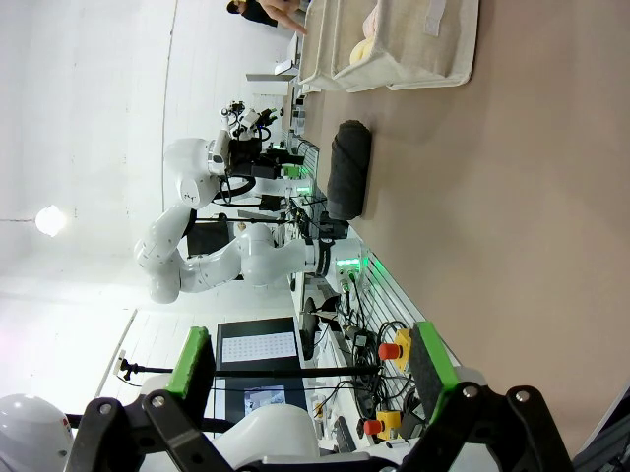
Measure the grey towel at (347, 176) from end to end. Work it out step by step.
Physical size ≈ 21.4 cm
Endpoints: (343, 220), (354, 120)
Apparent size = √((354 − 343)² + (220 − 120)²) = 101 px
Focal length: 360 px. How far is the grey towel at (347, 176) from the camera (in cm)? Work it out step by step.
Distance = focal length × physical size ÷ apparent size = 360 × 21.4 ÷ 101 = 76.3 cm
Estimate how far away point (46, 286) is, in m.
3.860
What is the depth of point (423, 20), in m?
0.339
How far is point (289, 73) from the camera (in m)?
2.341
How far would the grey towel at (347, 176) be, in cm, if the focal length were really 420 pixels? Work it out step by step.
Distance = focal length × physical size ÷ apparent size = 420 × 21.4 ÷ 101 = 89.0 cm
